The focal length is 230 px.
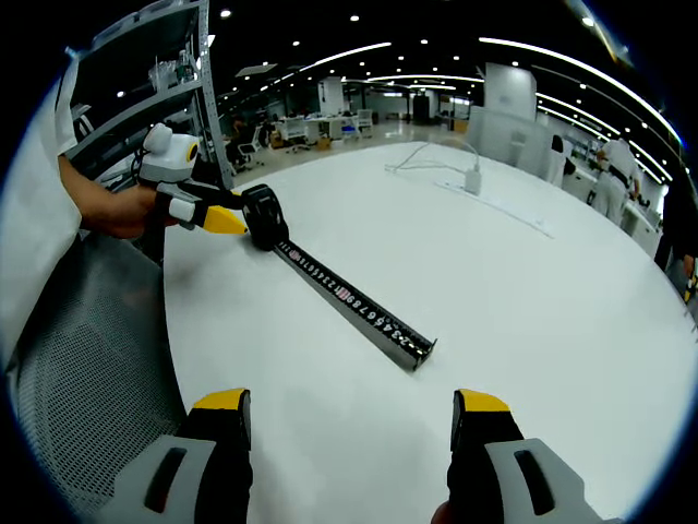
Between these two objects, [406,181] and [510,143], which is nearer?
[406,181]

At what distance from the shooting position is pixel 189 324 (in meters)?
0.214

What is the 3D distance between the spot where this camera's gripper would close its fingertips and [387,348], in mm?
64

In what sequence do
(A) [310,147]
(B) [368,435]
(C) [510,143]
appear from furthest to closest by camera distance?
(A) [310,147] > (C) [510,143] > (B) [368,435]

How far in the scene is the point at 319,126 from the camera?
11.789 feet

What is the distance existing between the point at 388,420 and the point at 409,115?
20.415ft

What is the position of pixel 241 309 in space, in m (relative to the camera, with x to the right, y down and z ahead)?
(-0.118, 0.035, 0.229)

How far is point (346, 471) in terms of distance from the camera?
117 mm

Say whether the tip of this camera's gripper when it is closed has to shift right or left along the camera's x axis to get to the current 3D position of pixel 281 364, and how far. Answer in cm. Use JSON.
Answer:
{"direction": "left", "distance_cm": 6.3}

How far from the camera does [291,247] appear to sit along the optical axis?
29.3cm

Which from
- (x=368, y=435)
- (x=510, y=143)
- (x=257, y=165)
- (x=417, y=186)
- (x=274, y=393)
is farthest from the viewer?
(x=257, y=165)

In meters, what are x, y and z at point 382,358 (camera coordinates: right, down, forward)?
(0.026, 0.067, 0.182)

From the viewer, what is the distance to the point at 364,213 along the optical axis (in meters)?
0.357

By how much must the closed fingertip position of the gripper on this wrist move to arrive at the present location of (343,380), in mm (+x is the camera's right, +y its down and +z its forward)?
(-10, 20, 44)

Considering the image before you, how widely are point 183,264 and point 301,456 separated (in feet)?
1.073

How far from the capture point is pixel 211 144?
2.886 feet

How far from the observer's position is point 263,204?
0.281 meters

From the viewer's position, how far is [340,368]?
17.8cm

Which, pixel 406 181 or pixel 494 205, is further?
pixel 406 181

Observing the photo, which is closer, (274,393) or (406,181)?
(274,393)

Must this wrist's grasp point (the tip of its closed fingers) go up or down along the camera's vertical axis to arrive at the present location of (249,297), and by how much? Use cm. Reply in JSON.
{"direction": "up", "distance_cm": 3.9}

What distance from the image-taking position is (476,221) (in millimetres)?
332

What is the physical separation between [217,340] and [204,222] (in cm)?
12.5

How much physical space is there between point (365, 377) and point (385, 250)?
16.3cm

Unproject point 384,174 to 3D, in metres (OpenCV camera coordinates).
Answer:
(0.077, -0.238, 0.494)

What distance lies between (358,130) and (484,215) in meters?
4.413

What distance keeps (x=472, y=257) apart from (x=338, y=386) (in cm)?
22.4
